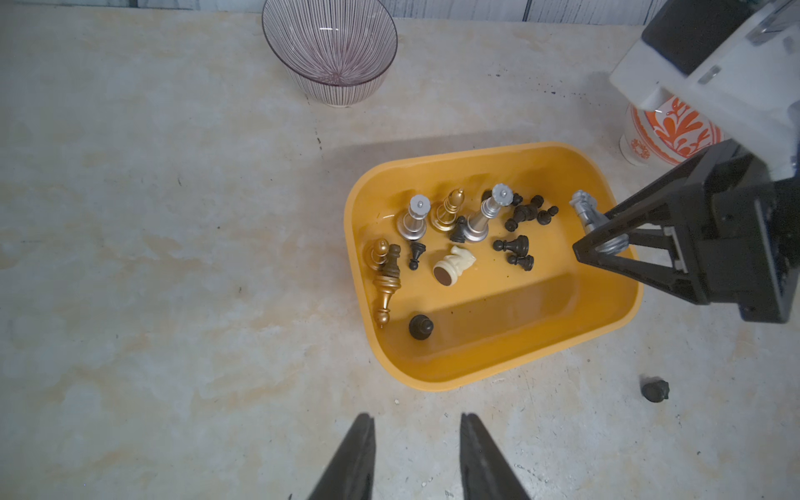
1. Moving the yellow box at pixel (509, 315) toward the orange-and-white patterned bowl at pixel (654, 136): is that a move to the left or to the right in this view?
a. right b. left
a. right
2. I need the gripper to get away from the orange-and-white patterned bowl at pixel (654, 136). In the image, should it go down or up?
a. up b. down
b. down
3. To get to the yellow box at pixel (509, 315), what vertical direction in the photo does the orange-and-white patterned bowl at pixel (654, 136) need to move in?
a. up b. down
b. down
